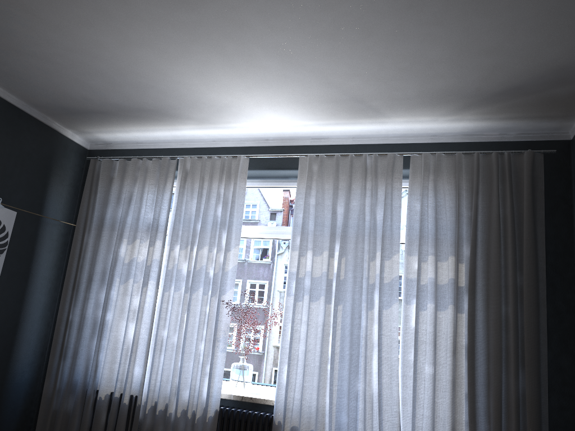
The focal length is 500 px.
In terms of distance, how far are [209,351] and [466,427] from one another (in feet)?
6.32

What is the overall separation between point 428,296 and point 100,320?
8.83ft

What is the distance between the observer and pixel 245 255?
4448 millimetres

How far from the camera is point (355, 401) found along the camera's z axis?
11.3ft

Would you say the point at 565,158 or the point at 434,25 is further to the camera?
the point at 565,158

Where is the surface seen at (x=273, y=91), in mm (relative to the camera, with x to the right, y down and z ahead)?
(-98, -944, 3553)

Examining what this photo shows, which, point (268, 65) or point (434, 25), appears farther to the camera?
point (268, 65)

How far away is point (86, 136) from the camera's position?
4.77m

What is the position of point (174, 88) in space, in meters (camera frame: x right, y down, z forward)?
(-0.83, -0.99, 3.66)

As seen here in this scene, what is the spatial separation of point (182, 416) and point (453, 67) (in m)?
3.14

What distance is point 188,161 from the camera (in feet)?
14.4

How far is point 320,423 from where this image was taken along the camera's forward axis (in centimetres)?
349

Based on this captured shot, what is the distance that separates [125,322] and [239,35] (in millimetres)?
2577

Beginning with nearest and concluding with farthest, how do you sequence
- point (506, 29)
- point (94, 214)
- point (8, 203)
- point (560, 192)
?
point (506, 29)
point (560, 192)
point (8, 203)
point (94, 214)

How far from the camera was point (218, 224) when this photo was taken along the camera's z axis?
416 centimetres

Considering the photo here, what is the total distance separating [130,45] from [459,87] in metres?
2.14

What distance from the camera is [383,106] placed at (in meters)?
3.62

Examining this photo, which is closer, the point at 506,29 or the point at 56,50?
the point at 506,29

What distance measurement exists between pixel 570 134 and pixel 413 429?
2444 mm

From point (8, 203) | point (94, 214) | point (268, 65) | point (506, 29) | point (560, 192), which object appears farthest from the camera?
point (94, 214)

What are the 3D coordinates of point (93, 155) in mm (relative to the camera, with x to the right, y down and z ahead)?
(-1920, -671, 4929)

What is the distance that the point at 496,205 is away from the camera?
3551 millimetres

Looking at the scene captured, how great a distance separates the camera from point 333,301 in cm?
374
